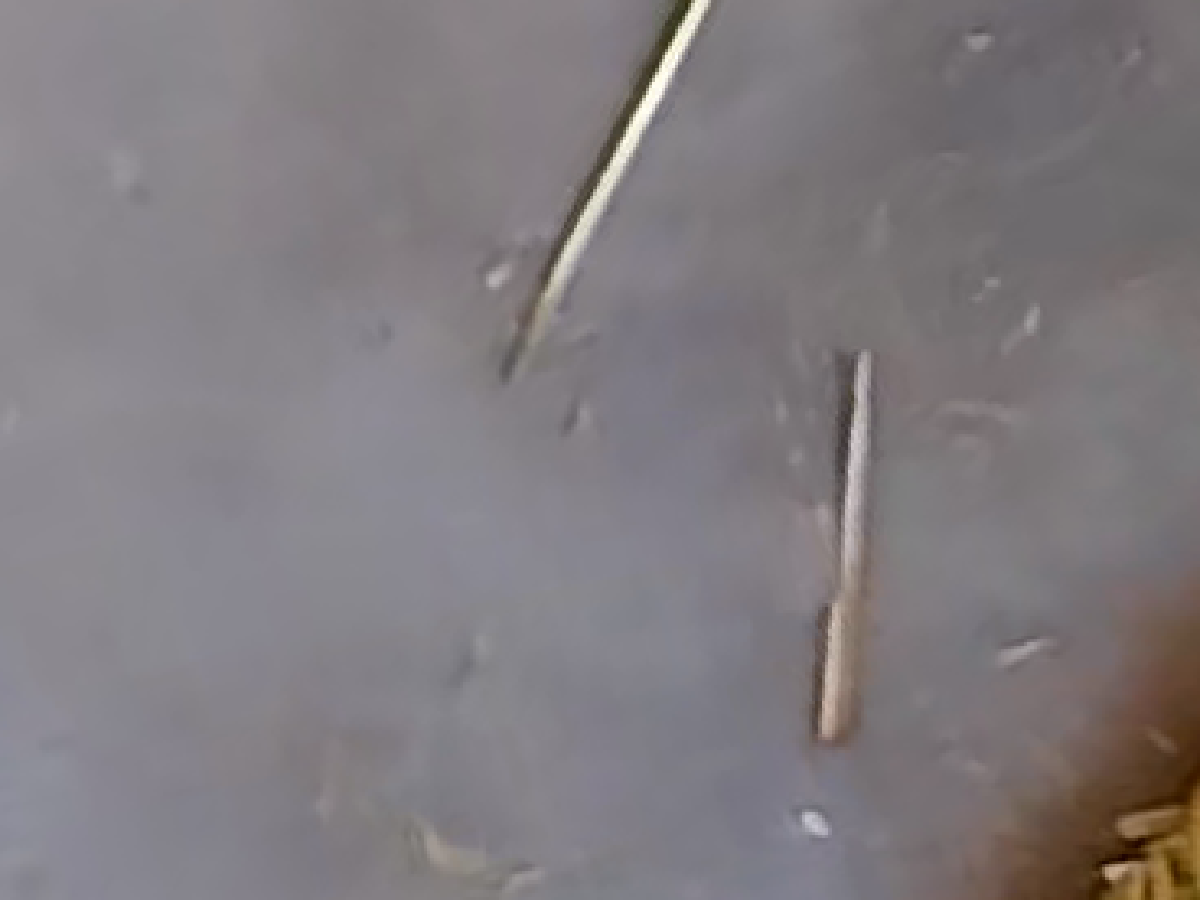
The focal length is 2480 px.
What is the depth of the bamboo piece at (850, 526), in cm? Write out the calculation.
Edges: (870, 353), (831, 747)
Actual size ≈ 6.9 cm
Apparent size = √((870 − 831)² + (747 − 353)²) = 396 px
Distance from the camera = focal length × actual size ÷ apparent size = 2480 × 6.9 ÷ 396 = 43.2 cm
